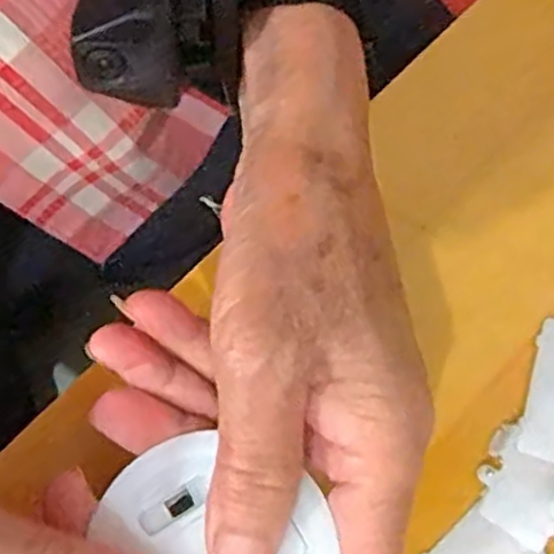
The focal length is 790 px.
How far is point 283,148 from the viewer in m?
0.202

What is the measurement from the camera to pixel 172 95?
0.218 metres

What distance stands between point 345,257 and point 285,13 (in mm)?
75

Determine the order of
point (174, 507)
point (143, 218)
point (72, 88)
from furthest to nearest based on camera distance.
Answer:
point (143, 218) → point (72, 88) → point (174, 507)

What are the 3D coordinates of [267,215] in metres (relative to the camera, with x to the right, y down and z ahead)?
(-0.002, -0.015, 0.194)

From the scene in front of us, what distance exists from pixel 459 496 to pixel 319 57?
0.143 metres

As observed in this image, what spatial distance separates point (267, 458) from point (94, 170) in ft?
0.453

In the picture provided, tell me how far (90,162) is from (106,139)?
1.0 cm

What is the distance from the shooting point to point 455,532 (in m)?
0.252

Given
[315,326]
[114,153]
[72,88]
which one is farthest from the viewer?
[114,153]

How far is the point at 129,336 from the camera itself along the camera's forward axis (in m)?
0.222

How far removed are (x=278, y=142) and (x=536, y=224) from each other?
0.125 m

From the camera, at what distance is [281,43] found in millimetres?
218

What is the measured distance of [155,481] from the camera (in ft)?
0.703

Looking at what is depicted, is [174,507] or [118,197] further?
[118,197]

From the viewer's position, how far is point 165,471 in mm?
215

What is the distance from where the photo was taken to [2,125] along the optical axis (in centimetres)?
24.9

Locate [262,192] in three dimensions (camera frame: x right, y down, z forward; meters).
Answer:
(-0.004, -0.021, 0.198)

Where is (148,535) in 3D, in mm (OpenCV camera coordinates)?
(-34, 69, 212)

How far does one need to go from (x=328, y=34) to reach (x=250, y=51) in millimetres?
24

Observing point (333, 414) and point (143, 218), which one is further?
point (143, 218)

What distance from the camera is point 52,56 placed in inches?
9.57

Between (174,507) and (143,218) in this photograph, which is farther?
(143,218)
